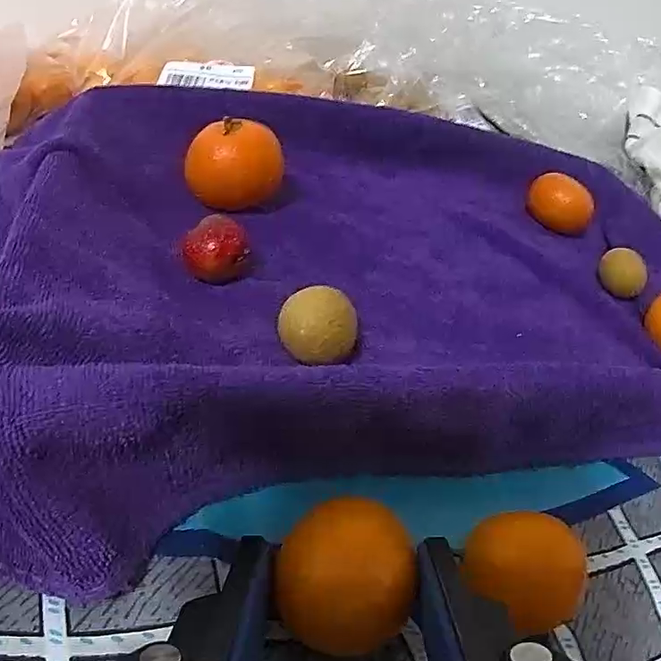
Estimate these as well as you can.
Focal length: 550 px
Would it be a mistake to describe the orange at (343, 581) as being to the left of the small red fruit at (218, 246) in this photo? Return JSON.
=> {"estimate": "yes"}
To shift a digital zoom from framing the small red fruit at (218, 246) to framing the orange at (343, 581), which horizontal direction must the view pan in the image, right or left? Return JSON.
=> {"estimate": "right"}
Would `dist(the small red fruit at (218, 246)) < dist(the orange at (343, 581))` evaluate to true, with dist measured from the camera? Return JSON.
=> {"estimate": "no"}
